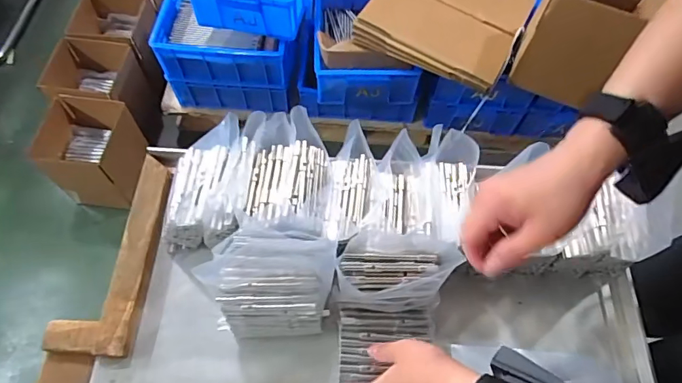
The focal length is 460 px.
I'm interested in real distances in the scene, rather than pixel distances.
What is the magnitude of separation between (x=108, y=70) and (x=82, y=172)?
412mm

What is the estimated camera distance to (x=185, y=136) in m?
1.45

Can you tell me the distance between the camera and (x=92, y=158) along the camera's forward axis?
1270mm

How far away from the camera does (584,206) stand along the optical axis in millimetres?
371

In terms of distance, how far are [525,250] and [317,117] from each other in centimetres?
100.3

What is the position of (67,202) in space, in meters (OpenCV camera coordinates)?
(-0.815, 0.034, 1.360)

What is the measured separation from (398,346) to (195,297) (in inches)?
11.55

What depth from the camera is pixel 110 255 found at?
1.30 m

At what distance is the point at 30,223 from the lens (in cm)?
127.8

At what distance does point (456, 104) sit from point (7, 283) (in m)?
1.29

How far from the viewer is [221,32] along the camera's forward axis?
1.22 m

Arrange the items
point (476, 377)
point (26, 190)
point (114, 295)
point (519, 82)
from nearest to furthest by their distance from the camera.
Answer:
1. point (476, 377)
2. point (114, 295)
3. point (519, 82)
4. point (26, 190)

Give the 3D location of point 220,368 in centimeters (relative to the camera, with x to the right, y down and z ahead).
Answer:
(-15.3, 22.5, 58.1)

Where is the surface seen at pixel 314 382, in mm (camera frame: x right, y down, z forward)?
(-34, 243, 579)

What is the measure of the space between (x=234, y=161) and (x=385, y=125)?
81.6cm

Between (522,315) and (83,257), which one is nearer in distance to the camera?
(522,315)

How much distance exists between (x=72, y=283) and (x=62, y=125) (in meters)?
0.44

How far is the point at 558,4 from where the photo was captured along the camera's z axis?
2.902 feet

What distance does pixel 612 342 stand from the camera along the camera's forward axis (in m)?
0.60

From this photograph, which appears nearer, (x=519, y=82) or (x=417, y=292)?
(x=417, y=292)

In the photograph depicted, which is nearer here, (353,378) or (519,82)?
(353,378)

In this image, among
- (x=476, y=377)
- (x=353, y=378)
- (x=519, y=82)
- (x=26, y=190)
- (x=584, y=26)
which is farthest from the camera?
(x=26, y=190)

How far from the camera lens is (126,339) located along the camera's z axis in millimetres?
577
